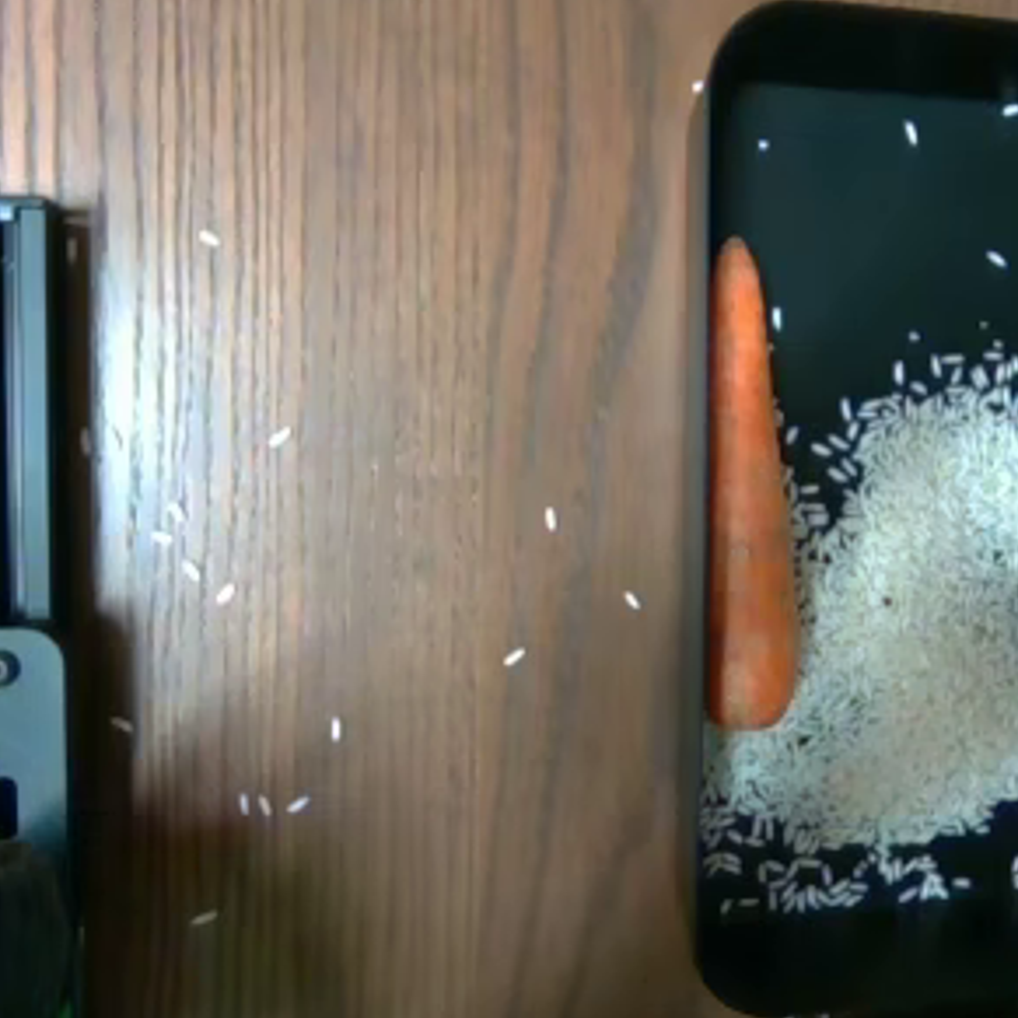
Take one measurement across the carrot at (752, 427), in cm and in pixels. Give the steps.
Physical span ~ 12.8 cm
Edge pixels: (752, 264), (752, 725)
Apparent span = 725 - 264 = 461 px
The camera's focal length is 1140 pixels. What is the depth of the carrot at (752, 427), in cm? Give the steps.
Distance = focal length * physical span / apparent span = 1140 * 12.8 / 461 = 31.7 cm
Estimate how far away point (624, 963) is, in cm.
33.9
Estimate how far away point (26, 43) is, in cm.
28.5
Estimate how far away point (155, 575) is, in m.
0.303
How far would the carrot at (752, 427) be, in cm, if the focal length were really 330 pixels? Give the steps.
Distance = focal length * physical span / apparent span = 330 * 12.8 / 461 = 9.2 cm
